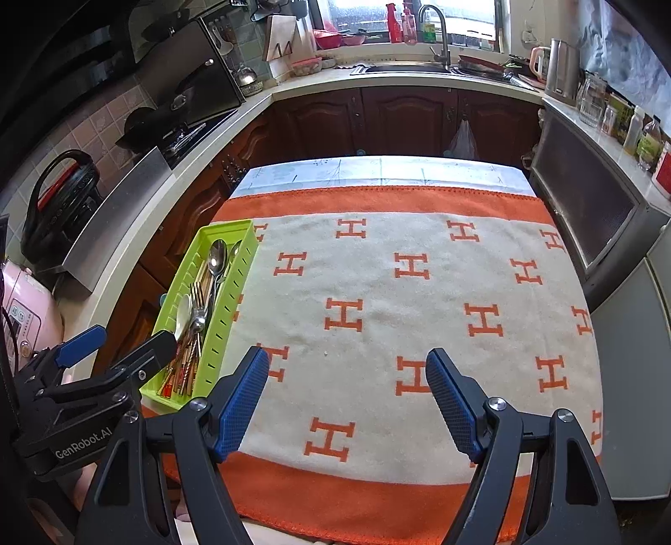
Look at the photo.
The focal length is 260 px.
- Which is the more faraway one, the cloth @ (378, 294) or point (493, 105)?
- It's point (493, 105).
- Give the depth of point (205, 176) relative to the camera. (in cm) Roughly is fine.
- Roughly 56 cm from the viewpoint.
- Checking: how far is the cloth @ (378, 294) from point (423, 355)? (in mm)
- I get 98 mm.
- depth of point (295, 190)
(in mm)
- 479 mm from the camera.
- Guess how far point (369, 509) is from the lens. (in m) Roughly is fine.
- Roughly 0.19 m from the viewpoint.
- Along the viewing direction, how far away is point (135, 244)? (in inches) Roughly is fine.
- It's about 14 in away.
